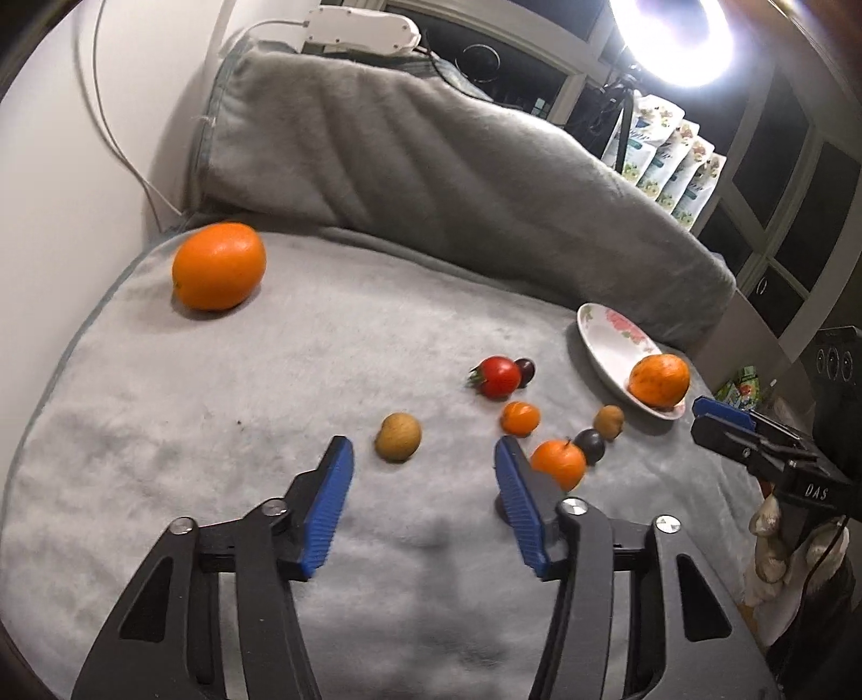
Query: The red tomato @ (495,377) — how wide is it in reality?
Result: approx. 32 mm
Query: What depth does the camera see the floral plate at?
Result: approx. 381 mm
